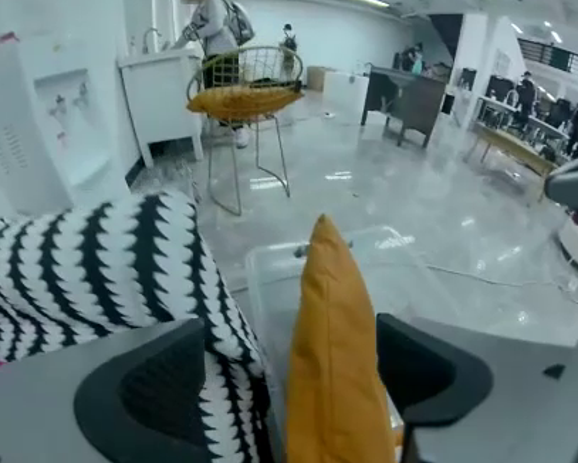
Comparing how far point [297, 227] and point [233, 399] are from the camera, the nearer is point [233, 399].
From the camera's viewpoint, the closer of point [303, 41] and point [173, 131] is point [173, 131].
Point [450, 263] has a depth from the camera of 0.853 m.
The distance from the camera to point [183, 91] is 1.165 m.
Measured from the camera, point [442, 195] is 1.303 m away.
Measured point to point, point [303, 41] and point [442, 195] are 5.650 m apart.
